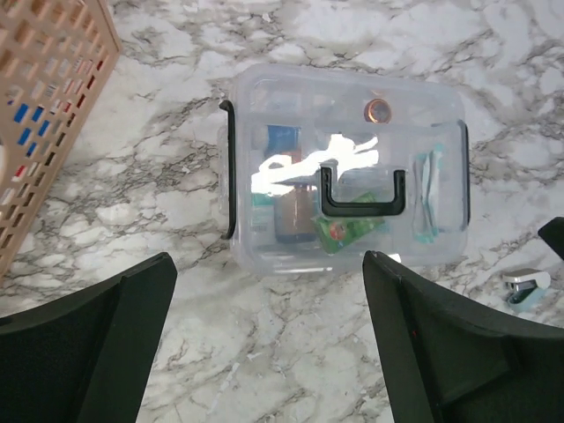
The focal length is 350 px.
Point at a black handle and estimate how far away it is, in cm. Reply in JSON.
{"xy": [363, 210], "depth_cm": 28.7}
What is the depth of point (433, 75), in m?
0.470
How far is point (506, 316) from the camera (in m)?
0.080
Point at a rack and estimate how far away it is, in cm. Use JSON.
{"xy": [44, 106], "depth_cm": 26.5}
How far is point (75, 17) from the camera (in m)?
0.255
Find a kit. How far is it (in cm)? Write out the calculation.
Location: (344, 176)
Edges: (343, 71), (347, 268)
Apparent span = sqrt((347 - 343)^2 + (268 - 71)^2) = 197 px
Actual span ≈ 16.4 cm
Depth = focal length * actual span / apparent span = 350 * 16.4 / 197 = 29.1 cm
